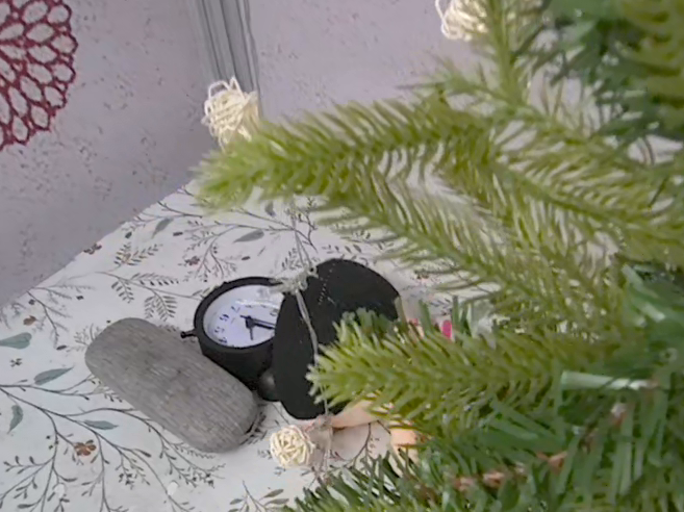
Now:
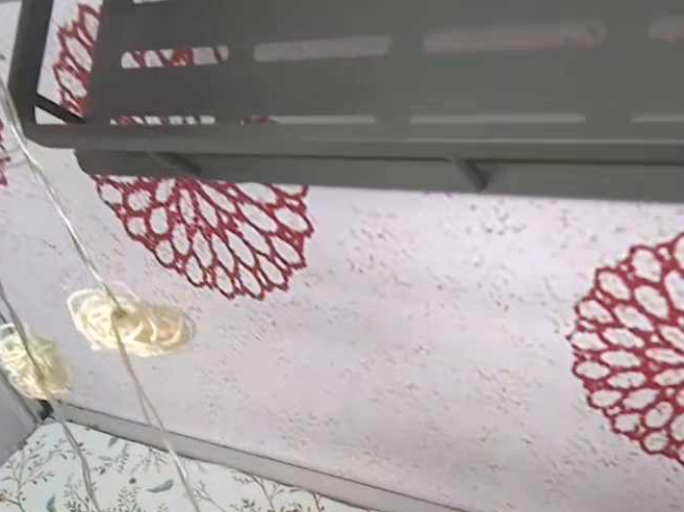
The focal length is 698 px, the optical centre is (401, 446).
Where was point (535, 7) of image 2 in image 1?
out of view
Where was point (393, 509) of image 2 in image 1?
hidden
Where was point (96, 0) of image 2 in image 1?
out of view
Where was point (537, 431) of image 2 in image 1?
out of view
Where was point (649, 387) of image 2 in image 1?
out of view
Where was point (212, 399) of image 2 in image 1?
hidden
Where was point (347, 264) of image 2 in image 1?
out of view
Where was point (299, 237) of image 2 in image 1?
out of view
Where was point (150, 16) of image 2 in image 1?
out of view
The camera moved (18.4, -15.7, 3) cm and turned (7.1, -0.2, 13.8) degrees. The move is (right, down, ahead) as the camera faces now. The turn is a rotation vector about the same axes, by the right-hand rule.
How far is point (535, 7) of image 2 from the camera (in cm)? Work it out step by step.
Match in image 1: out of view, so can't triangulate
Depth by eye ≈ 26.9 cm
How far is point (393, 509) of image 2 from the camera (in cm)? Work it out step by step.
Match in image 1: hidden, so can't triangulate
Depth by eye ≈ 63.4 cm
